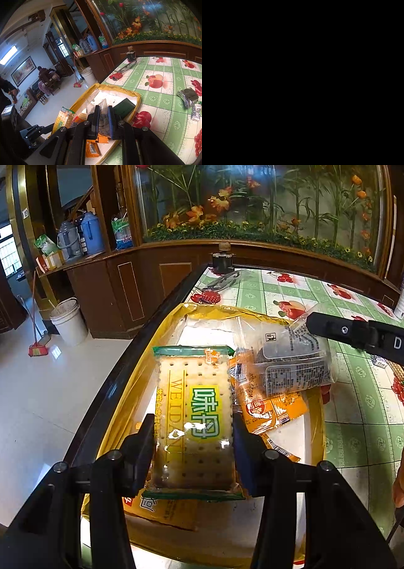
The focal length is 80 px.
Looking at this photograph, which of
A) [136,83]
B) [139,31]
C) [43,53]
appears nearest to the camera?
[136,83]

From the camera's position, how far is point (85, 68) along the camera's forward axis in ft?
6.682

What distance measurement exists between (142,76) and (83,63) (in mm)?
1904

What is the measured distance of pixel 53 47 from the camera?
2631mm

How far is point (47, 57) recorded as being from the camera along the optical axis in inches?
141.23

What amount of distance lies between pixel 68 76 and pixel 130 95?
374.8 centimetres

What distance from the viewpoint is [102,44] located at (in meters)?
1.286

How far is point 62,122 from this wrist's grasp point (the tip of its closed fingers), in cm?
11.3

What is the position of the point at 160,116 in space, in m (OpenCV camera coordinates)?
(0.151, 0.076, 0.152)

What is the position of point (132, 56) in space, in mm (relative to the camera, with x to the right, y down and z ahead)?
(179, -185, 427)

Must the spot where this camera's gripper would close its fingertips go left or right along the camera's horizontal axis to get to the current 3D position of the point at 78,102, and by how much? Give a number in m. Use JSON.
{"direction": "left", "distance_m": 0.089}

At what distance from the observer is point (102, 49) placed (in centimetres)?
133.2

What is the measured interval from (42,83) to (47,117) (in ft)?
4.572

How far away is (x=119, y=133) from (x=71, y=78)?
131.98 inches

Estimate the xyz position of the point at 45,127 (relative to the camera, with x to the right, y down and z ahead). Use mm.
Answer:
(-148, 103, 138)

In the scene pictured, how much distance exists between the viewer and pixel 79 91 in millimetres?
1967

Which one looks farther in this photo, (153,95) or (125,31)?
(125,31)

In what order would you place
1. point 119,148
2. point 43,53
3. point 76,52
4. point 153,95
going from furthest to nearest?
point 43,53, point 76,52, point 153,95, point 119,148

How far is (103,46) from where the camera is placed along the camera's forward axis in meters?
1.288

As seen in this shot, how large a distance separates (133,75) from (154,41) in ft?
2.805

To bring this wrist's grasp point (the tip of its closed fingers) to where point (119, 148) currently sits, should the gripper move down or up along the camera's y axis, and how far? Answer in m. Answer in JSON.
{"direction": "down", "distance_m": 0.107}

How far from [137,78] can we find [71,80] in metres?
2.987

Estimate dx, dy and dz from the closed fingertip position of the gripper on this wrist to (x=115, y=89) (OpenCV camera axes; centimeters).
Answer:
(4.0, -2.9, 13.1)

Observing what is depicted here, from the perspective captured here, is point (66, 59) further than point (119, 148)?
Yes

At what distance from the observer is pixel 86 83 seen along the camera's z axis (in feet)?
7.075

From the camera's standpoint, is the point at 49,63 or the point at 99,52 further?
the point at 49,63

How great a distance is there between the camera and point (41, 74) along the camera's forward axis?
2.047 m
